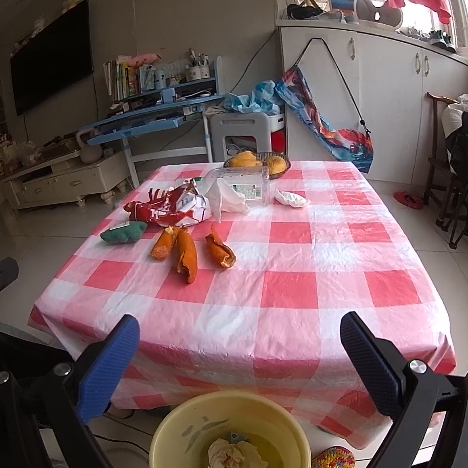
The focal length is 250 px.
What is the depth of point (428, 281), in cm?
21.5
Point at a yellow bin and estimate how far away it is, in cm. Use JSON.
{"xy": [182, 439], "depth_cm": 31.0}
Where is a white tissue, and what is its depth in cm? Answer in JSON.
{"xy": [285, 197], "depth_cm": 37.9}
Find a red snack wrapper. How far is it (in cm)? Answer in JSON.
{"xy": [180, 207], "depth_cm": 34.6}
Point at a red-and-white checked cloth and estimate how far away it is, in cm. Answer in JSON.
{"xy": [256, 326], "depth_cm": 20.8}
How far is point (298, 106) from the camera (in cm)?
105.4
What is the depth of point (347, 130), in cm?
109.0
